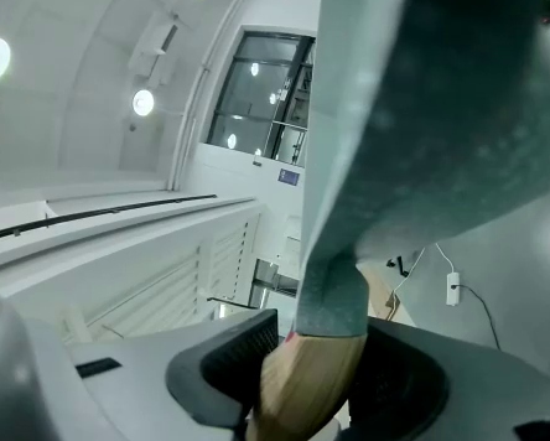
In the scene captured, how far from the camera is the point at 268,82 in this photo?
445.0cm

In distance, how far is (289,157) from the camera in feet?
15.41

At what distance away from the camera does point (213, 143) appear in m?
5.16

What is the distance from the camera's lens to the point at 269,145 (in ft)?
15.26

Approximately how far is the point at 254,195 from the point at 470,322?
460.4 centimetres

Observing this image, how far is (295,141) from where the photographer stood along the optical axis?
459.3cm

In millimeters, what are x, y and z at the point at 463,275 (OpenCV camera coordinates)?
(1255, 387, 845)

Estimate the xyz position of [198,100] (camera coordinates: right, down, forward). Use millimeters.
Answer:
(-2106, -3108, 4417)

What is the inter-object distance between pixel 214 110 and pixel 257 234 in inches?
144.67

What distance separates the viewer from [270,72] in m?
4.37

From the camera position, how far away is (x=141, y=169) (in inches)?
180.99

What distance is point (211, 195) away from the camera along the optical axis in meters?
4.96

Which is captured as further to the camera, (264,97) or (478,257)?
(264,97)

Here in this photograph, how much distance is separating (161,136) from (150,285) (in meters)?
4.17

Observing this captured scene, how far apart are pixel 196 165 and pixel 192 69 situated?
2.52 metres

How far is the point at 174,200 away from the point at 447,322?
437.0cm

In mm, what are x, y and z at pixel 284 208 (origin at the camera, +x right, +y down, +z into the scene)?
(224, -292, 4633)

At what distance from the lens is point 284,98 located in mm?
4272

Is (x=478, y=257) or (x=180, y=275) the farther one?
(x=180, y=275)

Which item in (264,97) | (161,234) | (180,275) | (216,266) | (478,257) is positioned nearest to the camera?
(478,257)

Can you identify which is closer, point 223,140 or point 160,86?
point 160,86

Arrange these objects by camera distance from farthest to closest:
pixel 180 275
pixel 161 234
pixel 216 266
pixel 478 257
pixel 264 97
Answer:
pixel 264 97 → pixel 216 266 → pixel 180 275 → pixel 161 234 → pixel 478 257

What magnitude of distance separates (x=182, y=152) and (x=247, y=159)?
1.74m
